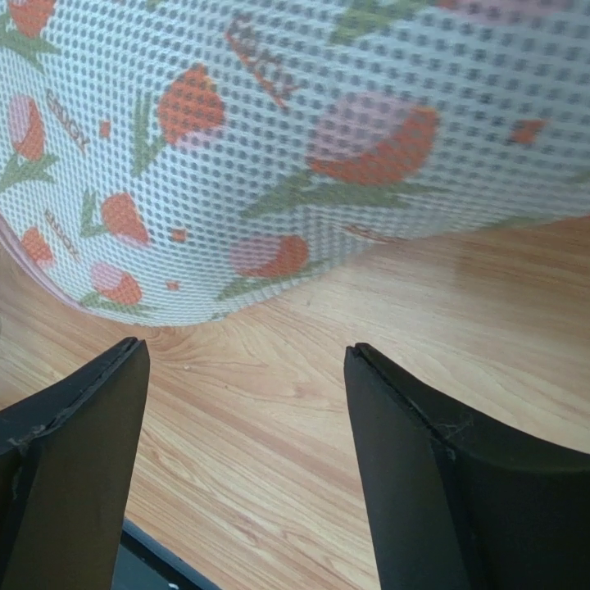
- Do you know how far the fingertips are from the laundry bag at pixel (318,123) (centimeters)? Answer in JSON.
- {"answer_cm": 6.6}
